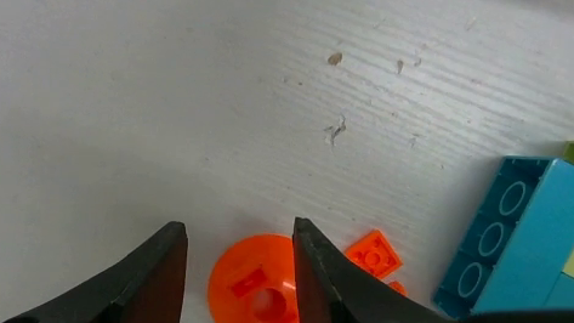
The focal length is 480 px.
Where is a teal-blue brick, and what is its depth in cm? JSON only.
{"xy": [538, 207], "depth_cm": 15.0}
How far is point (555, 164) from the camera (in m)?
0.150
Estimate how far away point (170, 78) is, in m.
0.182
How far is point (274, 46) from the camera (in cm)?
18.1
